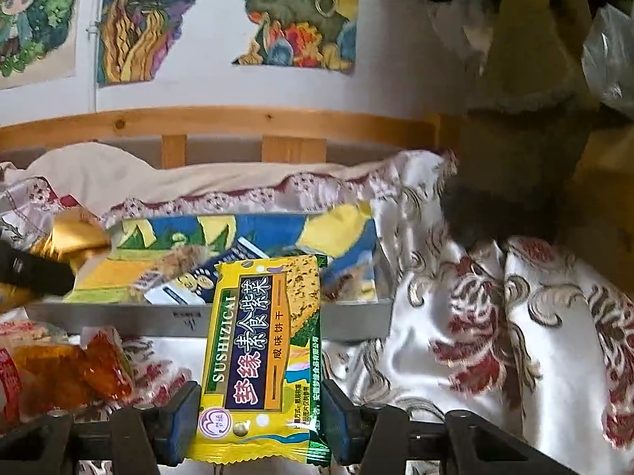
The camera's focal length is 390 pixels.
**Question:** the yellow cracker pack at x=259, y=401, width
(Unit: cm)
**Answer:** 4.4 cm

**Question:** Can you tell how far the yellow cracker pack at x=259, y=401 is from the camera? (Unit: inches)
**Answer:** 5.4 in

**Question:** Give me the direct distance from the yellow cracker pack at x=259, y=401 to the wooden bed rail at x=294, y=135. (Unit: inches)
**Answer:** 24.7 in

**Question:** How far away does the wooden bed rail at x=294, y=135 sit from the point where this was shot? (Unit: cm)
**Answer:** 66.8 cm

